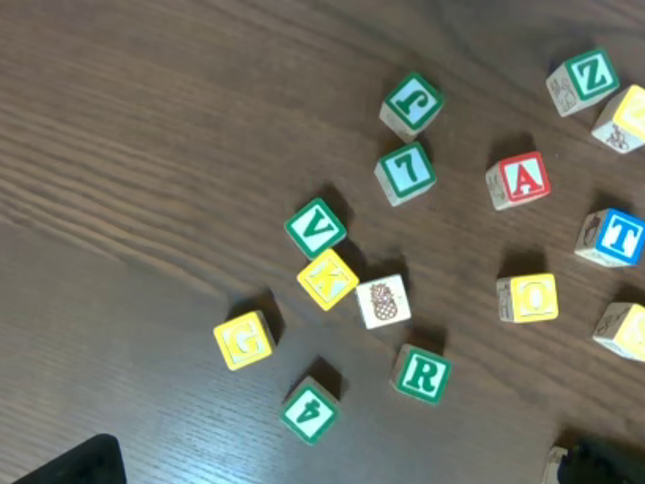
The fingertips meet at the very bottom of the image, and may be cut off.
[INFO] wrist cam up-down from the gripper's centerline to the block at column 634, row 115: Up 2.4 cm
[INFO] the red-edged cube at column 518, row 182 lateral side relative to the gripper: Right
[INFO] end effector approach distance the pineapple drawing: 22.5 cm
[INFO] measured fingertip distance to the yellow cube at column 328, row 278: 24.1 cm
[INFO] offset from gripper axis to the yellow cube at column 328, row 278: Left 0.5 cm and down 7.1 cm
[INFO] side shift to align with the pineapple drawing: Right 2.9 cm
